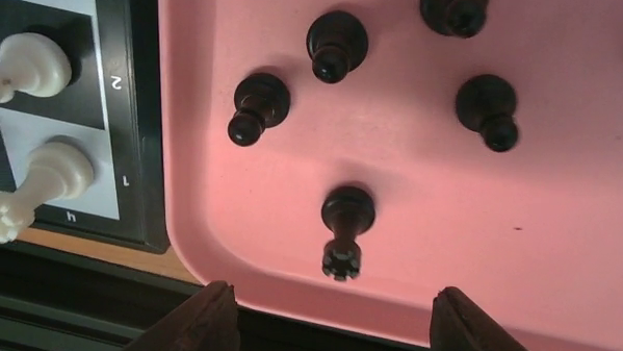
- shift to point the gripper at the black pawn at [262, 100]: Left by 0.8 inches and up by 1.6 inches
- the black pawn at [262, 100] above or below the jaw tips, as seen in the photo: Above
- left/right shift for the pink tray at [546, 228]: Right by 2.6 inches
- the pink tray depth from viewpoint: 5.1 inches
